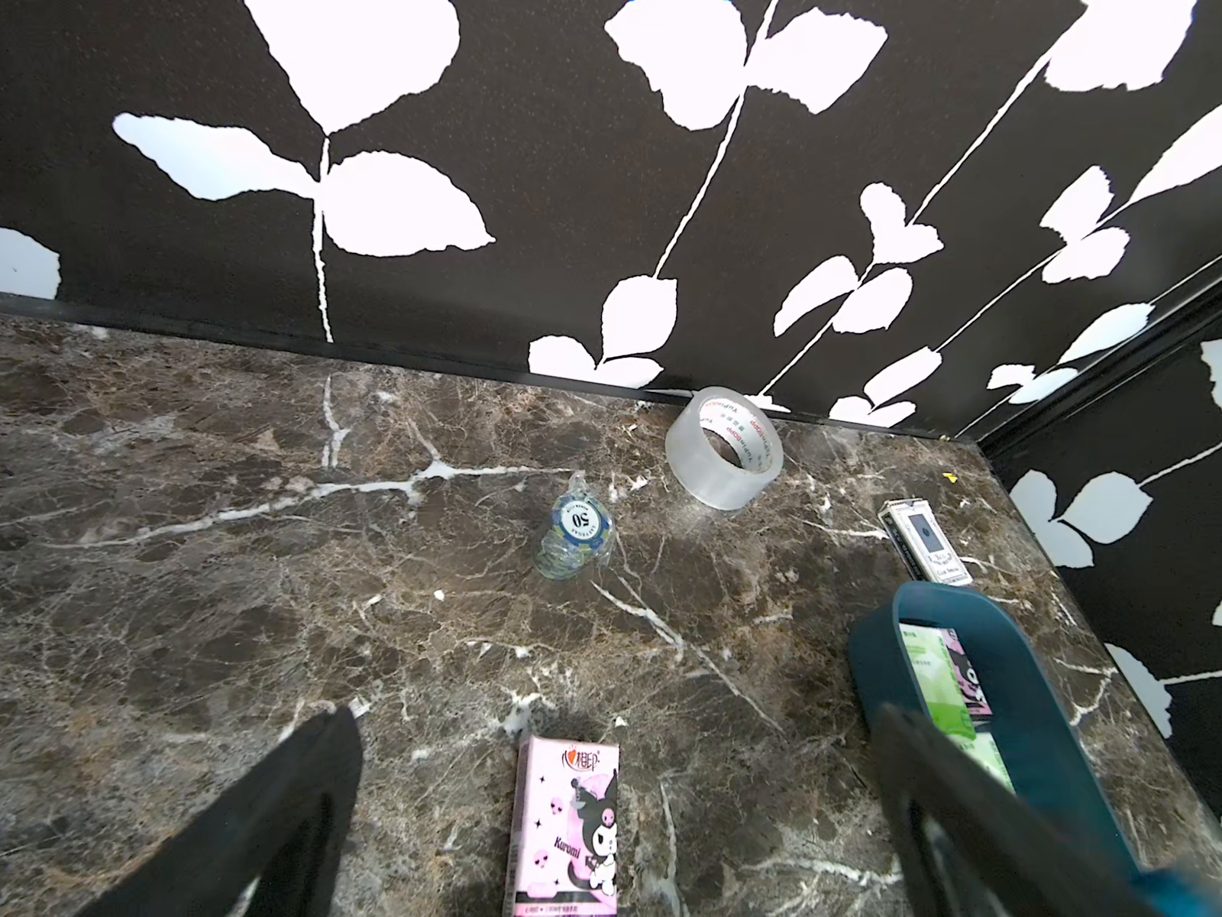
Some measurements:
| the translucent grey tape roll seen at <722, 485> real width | 9 cm |
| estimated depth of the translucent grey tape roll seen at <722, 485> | 44 cm |
